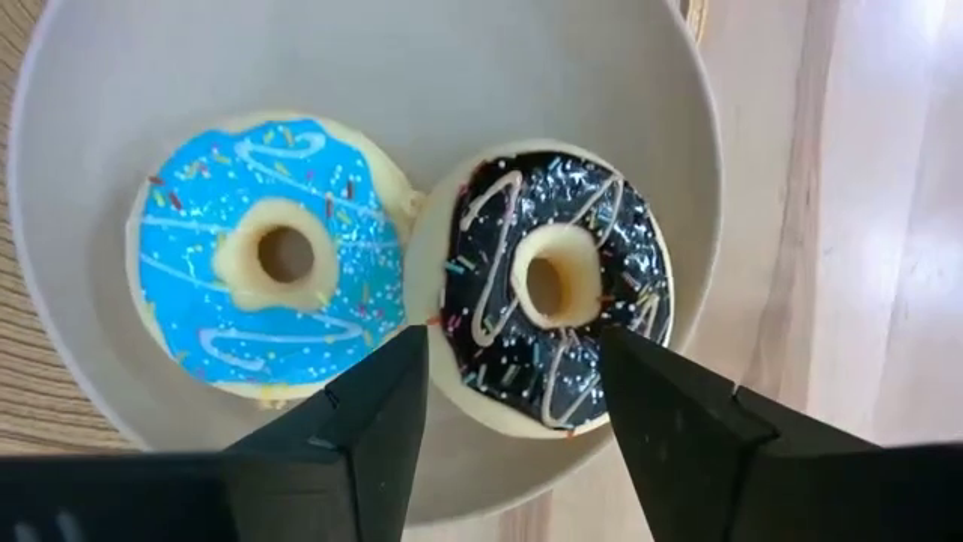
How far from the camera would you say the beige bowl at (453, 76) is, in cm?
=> About 15.9 cm.
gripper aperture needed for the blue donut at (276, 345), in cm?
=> Maybe 6.9 cm.
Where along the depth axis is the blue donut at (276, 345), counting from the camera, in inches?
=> The camera is 5.3 in from the blue donut at (276, 345).
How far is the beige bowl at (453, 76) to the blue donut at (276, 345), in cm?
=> Best guess: 10.0 cm.
